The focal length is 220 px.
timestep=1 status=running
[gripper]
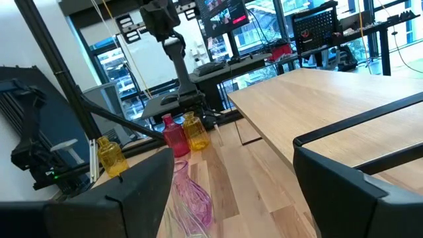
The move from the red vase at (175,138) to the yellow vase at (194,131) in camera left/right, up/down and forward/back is 5.9cm right, 2.3cm up and 1.2cm back.
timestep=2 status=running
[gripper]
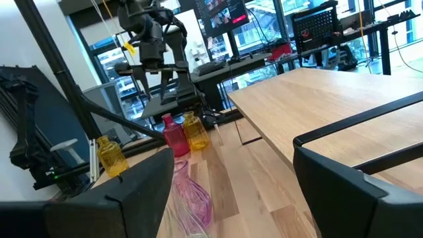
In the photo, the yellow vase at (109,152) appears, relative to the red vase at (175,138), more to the left.
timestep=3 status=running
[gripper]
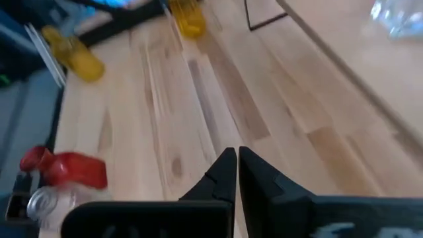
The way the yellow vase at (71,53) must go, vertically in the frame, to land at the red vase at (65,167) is down.
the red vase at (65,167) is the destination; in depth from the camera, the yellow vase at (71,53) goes closer
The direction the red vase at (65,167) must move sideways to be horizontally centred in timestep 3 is right.
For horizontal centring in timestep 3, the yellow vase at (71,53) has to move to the right.
